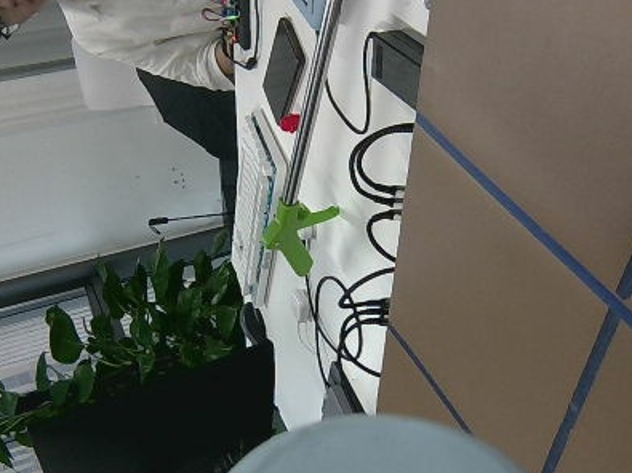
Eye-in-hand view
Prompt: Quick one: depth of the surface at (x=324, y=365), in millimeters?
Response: 1219 millimeters

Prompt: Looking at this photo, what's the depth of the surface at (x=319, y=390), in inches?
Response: 50.2 inches

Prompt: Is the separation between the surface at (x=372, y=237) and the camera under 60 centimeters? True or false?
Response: false

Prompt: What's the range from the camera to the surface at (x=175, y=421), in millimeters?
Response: 949 millimeters

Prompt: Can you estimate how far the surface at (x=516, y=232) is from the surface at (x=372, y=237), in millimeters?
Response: 264 millimeters

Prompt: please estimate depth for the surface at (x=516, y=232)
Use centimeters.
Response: 52.1 centimeters

